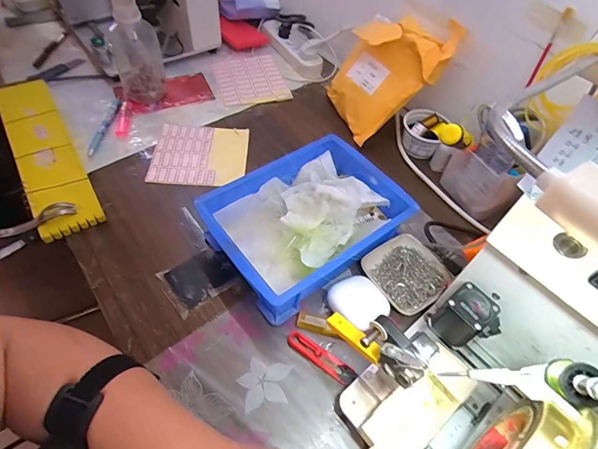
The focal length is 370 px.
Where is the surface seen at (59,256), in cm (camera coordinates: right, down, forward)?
(-61.7, 8.1, 96.1)

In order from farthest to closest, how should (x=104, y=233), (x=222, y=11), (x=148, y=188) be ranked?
(x=222, y=11) > (x=148, y=188) > (x=104, y=233)

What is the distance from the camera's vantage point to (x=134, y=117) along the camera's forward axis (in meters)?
0.70

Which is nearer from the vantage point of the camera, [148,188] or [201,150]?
[148,188]

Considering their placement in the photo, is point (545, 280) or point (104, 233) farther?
point (104, 233)

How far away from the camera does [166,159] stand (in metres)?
0.64

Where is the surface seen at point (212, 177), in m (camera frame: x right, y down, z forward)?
(-0.141, -0.076, 0.609)

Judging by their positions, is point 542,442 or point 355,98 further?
point 355,98

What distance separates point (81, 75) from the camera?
2.527ft

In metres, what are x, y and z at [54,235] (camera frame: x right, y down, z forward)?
(-0.334, 0.014, 0.510)

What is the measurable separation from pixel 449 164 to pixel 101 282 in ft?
1.78

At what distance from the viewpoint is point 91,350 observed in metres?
0.33

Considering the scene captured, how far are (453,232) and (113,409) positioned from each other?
497 mm

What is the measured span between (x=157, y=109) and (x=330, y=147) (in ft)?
1.22

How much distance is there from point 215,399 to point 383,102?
20.85 inches

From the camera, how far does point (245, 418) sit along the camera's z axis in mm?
394

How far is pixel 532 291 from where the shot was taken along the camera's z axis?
34.9 cm

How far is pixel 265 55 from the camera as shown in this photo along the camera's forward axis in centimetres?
83.5

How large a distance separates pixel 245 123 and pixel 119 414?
53.7 centimetres

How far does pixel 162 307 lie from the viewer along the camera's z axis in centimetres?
46.7

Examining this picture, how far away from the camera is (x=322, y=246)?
47.6 cm

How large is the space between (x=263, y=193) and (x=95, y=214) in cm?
24.3

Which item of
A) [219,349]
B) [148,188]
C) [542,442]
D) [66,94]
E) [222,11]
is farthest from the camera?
[222,11]
